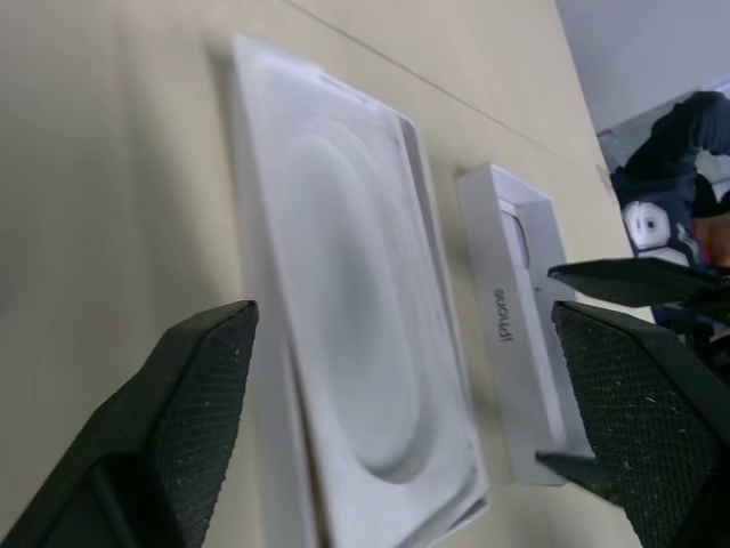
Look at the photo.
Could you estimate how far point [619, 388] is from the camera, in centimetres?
It's roughly 8 centimetres from the lens.
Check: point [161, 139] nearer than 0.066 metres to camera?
no
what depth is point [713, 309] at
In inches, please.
Point [713, 309] sits about 8 inches away.
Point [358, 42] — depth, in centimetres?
24 centimetres or so.
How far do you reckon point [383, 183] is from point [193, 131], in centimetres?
roughly 8 centimetres
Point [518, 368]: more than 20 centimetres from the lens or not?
yes
